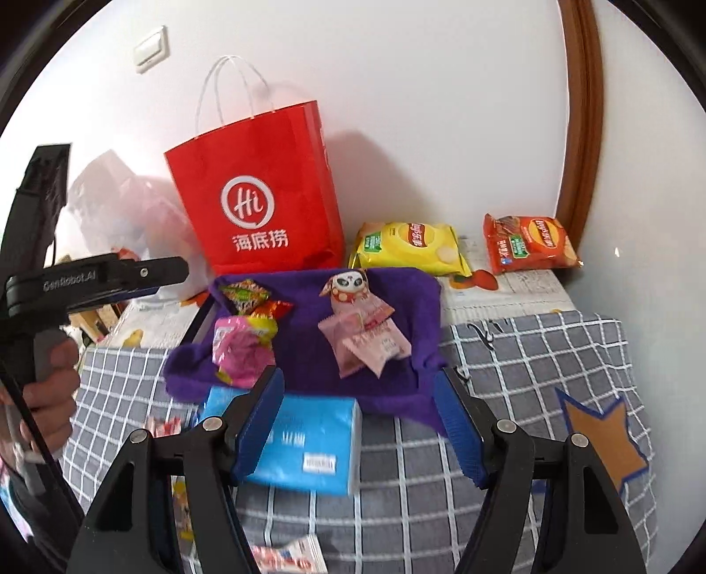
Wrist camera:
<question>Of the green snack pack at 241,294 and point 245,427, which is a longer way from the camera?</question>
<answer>the green snack pack at 241,294</answer>
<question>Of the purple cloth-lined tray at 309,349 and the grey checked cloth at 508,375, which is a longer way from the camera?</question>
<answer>the purple cloth-lined tray</answer>
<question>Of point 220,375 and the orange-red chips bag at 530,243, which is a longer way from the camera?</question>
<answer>the orange-red chips bag at 530,243</answer>
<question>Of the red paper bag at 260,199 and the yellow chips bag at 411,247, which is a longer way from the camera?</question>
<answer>the yellow chips bag</answer>
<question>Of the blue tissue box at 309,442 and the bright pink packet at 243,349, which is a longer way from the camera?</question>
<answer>the bright pink packet</answer>
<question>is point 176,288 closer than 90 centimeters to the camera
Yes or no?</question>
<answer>yes</answer>
